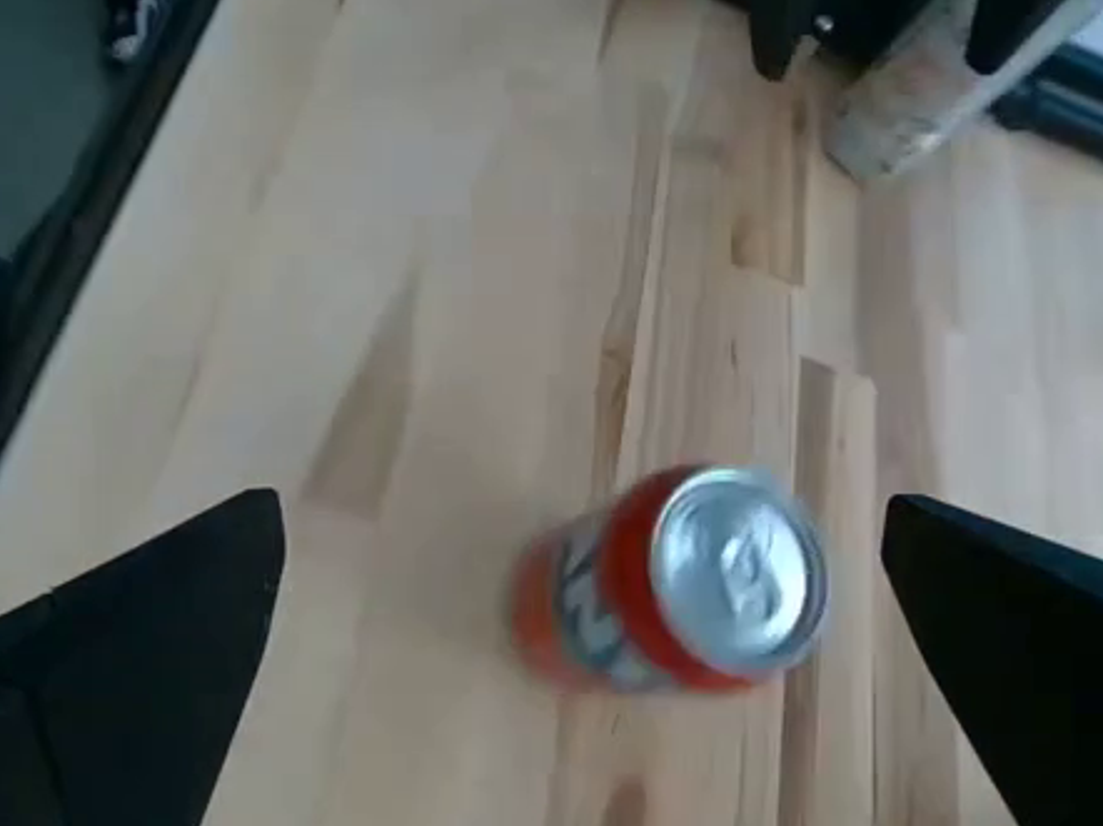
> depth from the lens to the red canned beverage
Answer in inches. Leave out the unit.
8.3
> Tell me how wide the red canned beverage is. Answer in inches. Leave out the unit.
2.4
